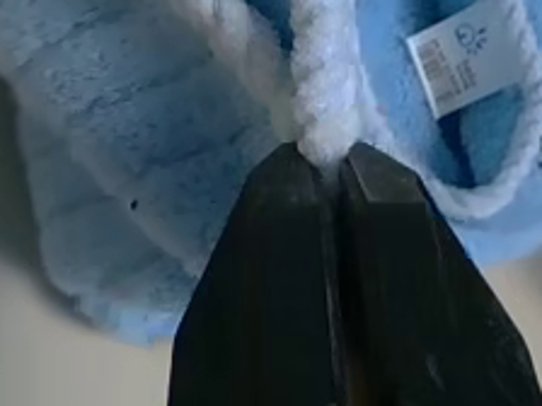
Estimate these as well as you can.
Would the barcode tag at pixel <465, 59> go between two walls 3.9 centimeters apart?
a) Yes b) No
a) Yes

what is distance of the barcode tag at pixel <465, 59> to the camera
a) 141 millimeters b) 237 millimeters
b) 237 millimeters

